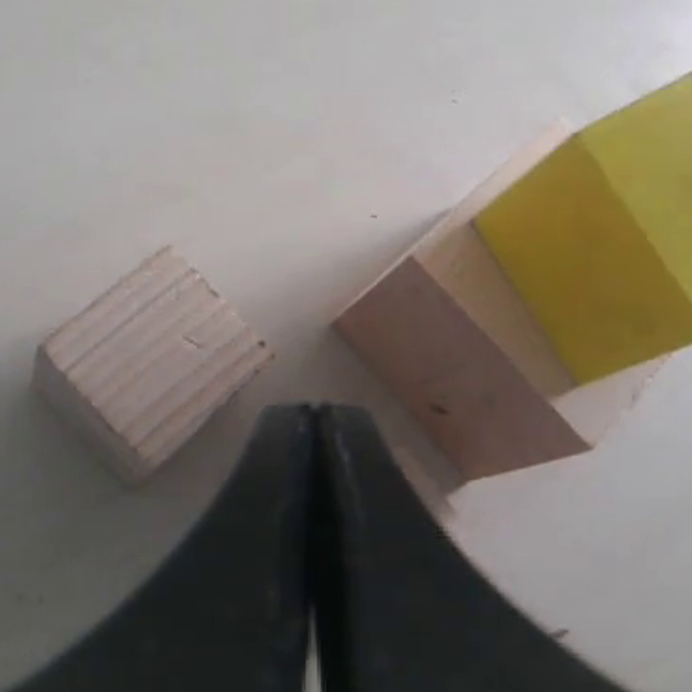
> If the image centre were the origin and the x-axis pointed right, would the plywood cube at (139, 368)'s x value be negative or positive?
Negative.
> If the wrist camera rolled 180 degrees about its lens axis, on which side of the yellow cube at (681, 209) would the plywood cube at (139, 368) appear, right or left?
Right.
